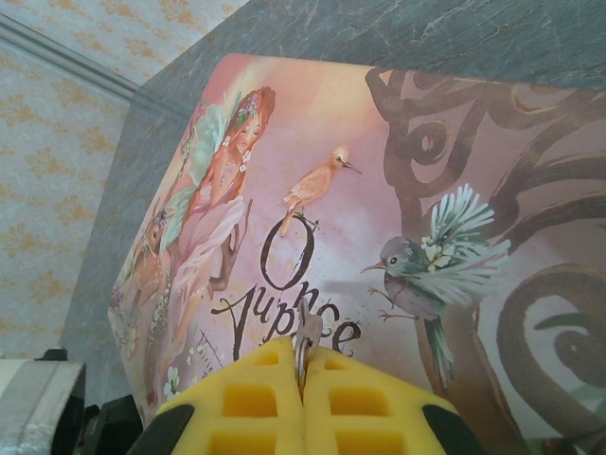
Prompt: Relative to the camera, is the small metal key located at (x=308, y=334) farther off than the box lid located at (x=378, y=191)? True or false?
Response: false

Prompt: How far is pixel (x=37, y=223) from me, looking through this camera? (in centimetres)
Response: 64.6 cm

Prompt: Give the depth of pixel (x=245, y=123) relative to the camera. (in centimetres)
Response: 17.3 cm

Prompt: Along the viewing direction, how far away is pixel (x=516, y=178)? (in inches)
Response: 3.3 in

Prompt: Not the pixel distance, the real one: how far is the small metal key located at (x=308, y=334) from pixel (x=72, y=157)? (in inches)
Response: 29.8 in

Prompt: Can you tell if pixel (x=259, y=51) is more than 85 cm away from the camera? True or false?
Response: false

